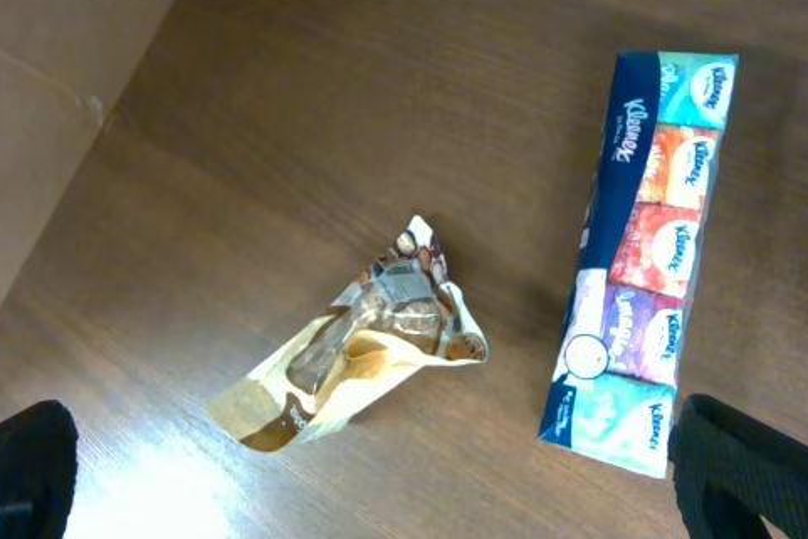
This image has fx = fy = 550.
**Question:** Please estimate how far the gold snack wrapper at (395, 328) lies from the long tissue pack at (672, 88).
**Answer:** Approx. 24.2 cm

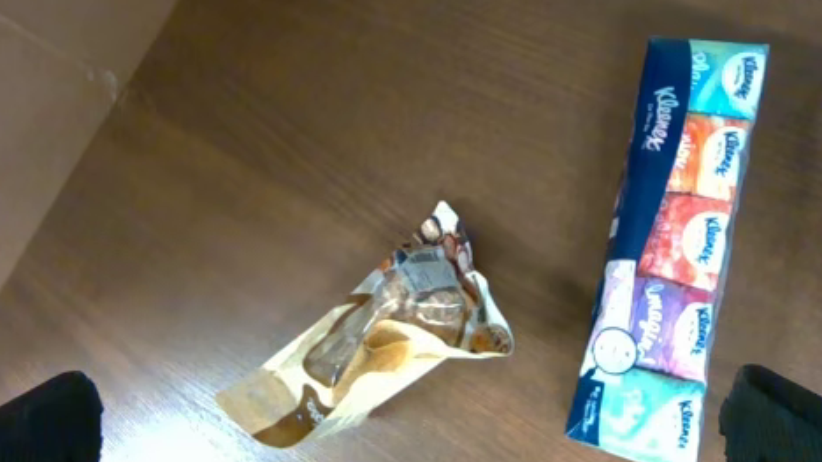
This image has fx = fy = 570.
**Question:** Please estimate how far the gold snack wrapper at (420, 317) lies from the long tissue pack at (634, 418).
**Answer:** Approx. 14.5 cm

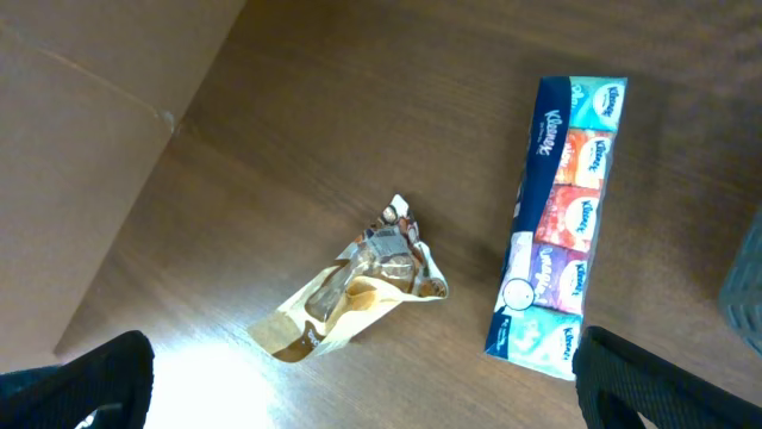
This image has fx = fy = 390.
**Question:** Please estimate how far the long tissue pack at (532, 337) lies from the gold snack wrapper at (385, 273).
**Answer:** Approx. 14.3 cm

